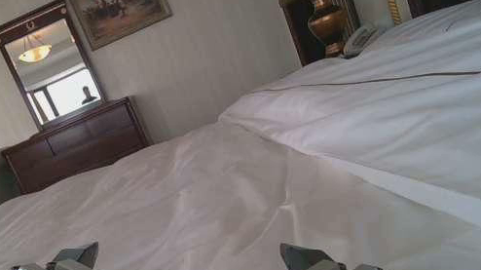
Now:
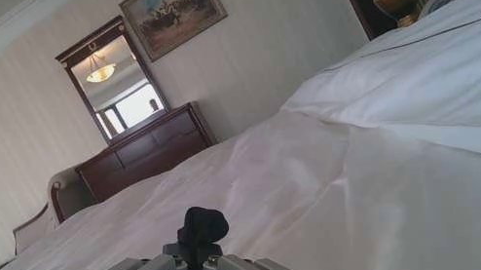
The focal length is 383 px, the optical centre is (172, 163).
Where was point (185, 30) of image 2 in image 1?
[129, 23]
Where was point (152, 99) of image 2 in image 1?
[85, 87]
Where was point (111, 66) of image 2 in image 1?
[46, 47]
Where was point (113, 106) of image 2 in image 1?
[44, 88]
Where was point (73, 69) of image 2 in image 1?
[7, 46]
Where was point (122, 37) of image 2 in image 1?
[63, 20]
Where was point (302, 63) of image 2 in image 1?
[238, 71]
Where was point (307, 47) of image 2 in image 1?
[244, 56]
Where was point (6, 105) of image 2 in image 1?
out of view
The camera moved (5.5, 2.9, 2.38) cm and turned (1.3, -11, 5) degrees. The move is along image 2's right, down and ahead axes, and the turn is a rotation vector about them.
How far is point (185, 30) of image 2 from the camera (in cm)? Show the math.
Match in image 1: (129, 23)
Lens distortion: small
Corrected for the turn = (129, 23) rotated by (-1.3, 11, -5) degrees = (191, 35)
Shift in x = 191 - 185 = 6 px, too small to triangulate
Estimated depth ≈ 339.6 cm
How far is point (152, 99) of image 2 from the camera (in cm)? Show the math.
Match in image 1: (85, 87)
Lens distortion: small
Corrected for the turn = (85, 87) rotated by (-1.3, 11, -5) degrees = (154, 102)
Shift in y = 102 - 99 = 3 px, too small to triangulate
Estimated depth ≈ 353.2 cm
